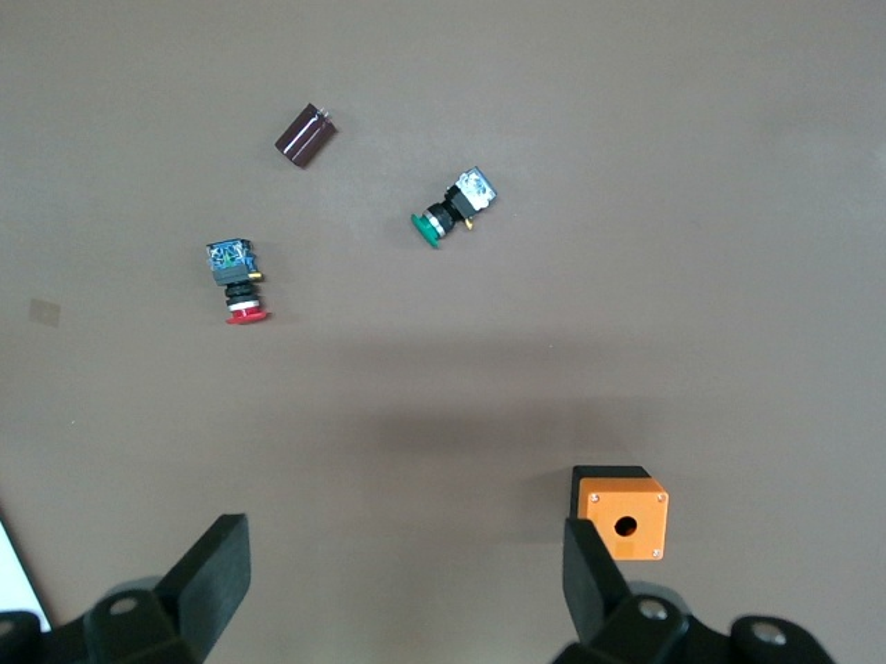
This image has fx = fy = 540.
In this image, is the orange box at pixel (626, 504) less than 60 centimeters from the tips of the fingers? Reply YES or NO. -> YES
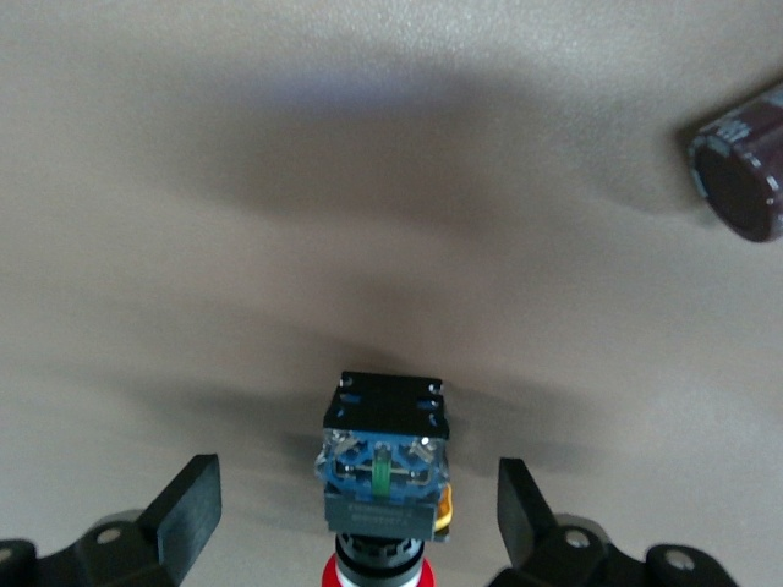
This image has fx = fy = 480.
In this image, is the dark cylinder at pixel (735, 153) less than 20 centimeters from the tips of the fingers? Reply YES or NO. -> YES
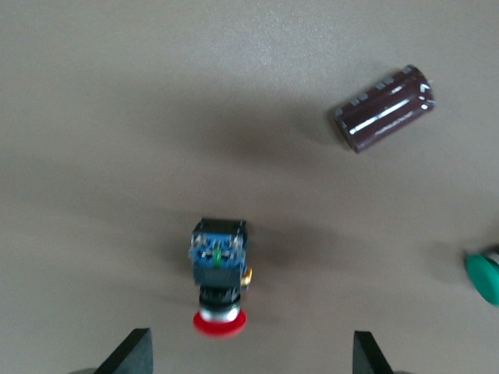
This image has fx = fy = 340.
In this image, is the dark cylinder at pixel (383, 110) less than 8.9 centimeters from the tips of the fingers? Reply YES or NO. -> NO
